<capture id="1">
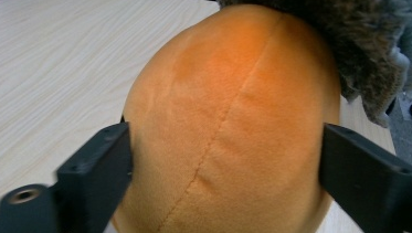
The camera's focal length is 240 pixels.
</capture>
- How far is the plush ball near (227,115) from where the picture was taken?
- Approximately 72 mm
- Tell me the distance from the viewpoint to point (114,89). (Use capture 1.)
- Approximately 237 mm
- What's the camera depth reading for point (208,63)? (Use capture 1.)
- Approximately 78 mm
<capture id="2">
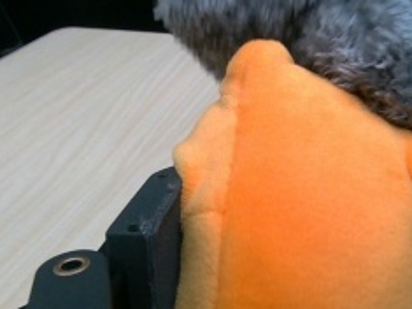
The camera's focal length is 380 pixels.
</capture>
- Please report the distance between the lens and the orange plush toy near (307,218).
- Approximately 81 mm
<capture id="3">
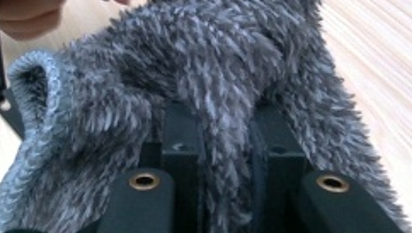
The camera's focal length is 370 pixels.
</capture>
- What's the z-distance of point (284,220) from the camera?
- Approximately 78 mm
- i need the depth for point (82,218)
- Approximately 87 mm
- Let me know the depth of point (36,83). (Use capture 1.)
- Approximately 242 mm
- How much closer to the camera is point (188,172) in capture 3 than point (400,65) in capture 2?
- 34 mm
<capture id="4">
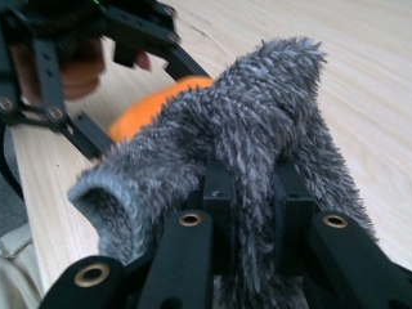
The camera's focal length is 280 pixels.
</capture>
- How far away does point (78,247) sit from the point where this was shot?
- Approximately 200 mm
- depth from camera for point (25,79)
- Approximately 160 mm
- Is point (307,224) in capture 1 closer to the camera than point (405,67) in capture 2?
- Yes
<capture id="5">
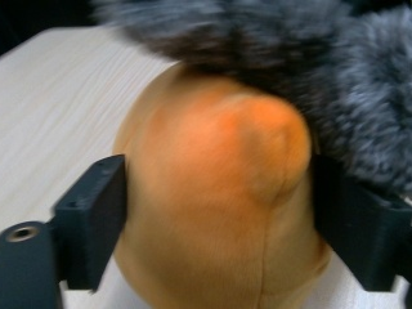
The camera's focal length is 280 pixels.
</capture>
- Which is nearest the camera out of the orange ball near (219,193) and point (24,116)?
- The orange ball near (219,193)
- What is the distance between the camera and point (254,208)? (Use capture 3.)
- Approximately 81 mm
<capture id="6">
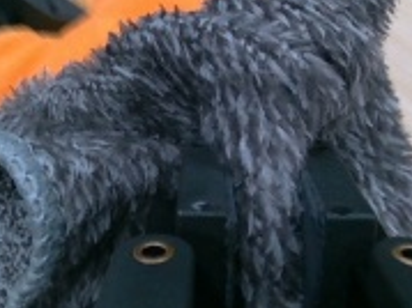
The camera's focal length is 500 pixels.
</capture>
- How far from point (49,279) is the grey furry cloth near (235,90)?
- Approximately 46 mm
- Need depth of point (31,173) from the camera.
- Approximately 84 mm
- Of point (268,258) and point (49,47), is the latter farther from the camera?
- Yes
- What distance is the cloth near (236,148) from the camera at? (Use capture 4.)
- Approximately 85 mm
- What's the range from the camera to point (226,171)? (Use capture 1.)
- Approximately 71 mm
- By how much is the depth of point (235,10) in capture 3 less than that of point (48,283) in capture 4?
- 98 mm
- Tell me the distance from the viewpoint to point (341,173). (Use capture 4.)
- Approximately 97 mm
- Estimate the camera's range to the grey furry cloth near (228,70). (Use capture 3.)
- Approximately 86 mm
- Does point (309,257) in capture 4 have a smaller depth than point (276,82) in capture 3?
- Yes
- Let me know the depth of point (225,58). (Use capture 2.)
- Approximately 134 mm
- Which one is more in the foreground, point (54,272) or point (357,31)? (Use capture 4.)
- Point (54,272)
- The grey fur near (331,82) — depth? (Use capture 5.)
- Approximately 84 mm
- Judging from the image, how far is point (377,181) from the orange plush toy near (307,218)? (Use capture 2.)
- Approximately 20 mm
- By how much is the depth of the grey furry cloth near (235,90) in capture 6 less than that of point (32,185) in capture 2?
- 238 mm
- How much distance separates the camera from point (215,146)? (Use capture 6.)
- Approximately 88 mm
